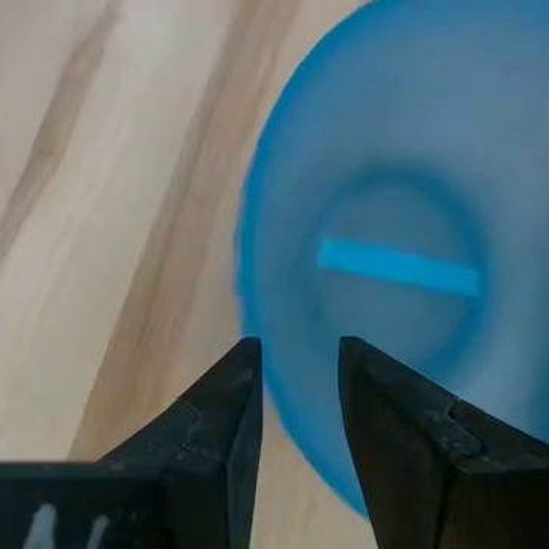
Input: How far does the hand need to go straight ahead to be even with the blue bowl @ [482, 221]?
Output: 93 millimetres.
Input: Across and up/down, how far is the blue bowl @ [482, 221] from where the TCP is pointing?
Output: 78 millimetres to the right, then 11 millimetres up.
